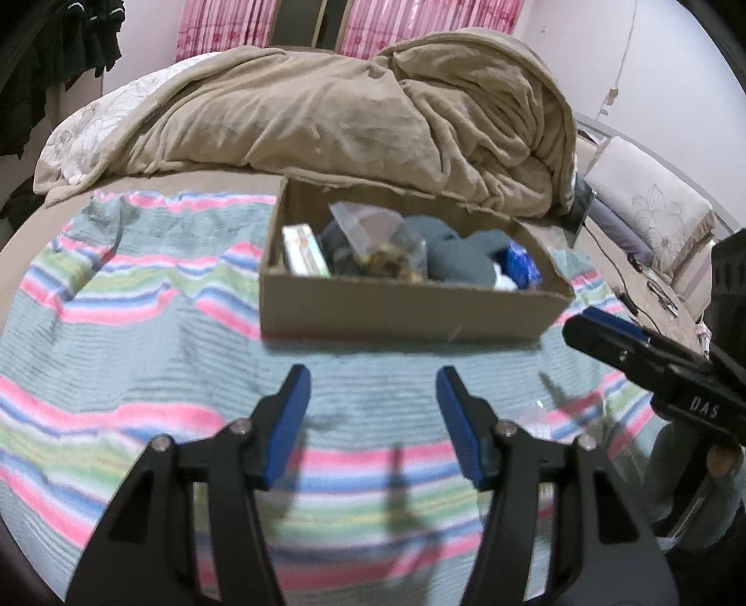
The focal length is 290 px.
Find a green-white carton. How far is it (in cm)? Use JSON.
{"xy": [303, 252], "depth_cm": 18.5}
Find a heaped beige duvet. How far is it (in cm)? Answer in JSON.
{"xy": [350, 107], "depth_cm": 38.9}
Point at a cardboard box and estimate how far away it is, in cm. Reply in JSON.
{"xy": [400, 313], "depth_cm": 18.4}
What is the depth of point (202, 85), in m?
0.370
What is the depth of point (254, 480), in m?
0.062
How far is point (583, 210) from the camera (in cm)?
56.8
